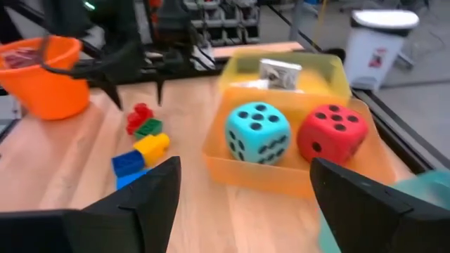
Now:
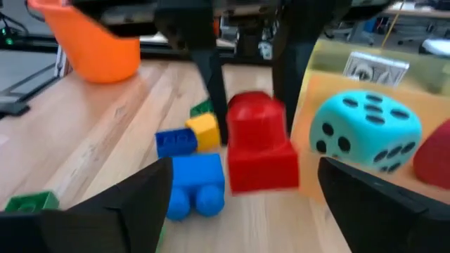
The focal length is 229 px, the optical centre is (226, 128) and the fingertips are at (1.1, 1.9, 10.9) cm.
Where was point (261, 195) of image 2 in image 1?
[192, 188]
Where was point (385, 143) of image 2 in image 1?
[264, 140]
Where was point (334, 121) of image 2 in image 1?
[233, 130]
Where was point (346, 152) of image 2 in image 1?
[243, 150]
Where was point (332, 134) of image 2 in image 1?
[234, 138]
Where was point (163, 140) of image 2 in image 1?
[118, 163]
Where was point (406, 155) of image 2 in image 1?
[284, 143]
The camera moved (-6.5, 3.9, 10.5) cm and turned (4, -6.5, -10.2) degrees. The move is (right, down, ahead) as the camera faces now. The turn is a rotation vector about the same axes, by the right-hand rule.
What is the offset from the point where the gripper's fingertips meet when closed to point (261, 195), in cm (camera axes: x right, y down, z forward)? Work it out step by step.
In image 1: (192, 188)
Lens distortion: small
Without the rotation = (192, 188) rotated by (-4, 6.5, 10.2) degrees = (206, 200)
Disparity in x = 206 - 261 = -55 px
Pixels from centre = 206 - 226 = -20 px
Depth = (focal length · move right - pixels from centre · move ahead) / disparity = (229 · (-6.5) - (-20) · 10.5) / (-55) = (-1488.5 - (-210)) / (-55) = -1278.5 / (-55) = 23.2 cm
Right of the camera ≈ 3.7 cm
Down from the camera ≈ 6.9 cm
From the fingertips = (right, down, depth) - fingertips = (3.7, 6.9, 23.2) - (1.1, 1.9, 10.9) = (2.6, 5.0, 12.3) cm
Between the fingers? no
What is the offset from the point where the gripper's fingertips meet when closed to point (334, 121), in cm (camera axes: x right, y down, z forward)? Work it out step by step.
In image 1: (233, 130)
Lens distortion: small
Without the rotation = (233, 130) rotated by (-4, 6.5, 10.2) degrees = (257, 150)
Disparity in x = 257 - 334 = -77 px
Pixels from centre = 257 - 226 = 31 px
Depth = (focal length · move right - pixels from centre · move ahead) / disparity = (229 · (-6.5) - 31 · 10.5) / (-77) = (-1488.5 - 325.5) / (-77) = -1814 / (-77) = 23.6 cm
Right of the camera = (x - centre x) · depth / focal length = (334 - 226) · 23.6 / 229 = 11.1 cm
Down from the camera = (y - centre y) · depth / focal length = (121 - 128) · 23.6 / 229 = -0.7 cm
From the fingertips = (right, down, depth) - fingertips = (11.1, -0.7, 23.6) - (1.1, 1.9, 10.9) = (10.0, -2.6, 12.7) cm
Between the fingers? no
